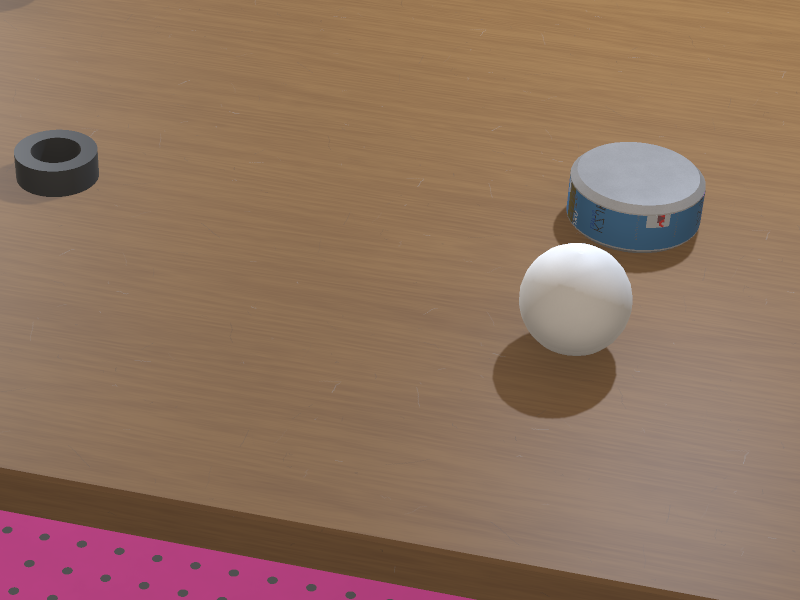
The depth of the ball seen at 575,299 is 97.9 cm.
In terms of distance to the camera, between pixel 751,52 and the can seen at 635,197 the larger belongs to pixel 751,52.
In camera coordinates, pixel 210,206 has a depth of 113.5 cm.
The photo places pixel 568,193 at a depth of 113.2 cm.
Looking through the camera, pixel 613,312 is about 98.6 cm away.
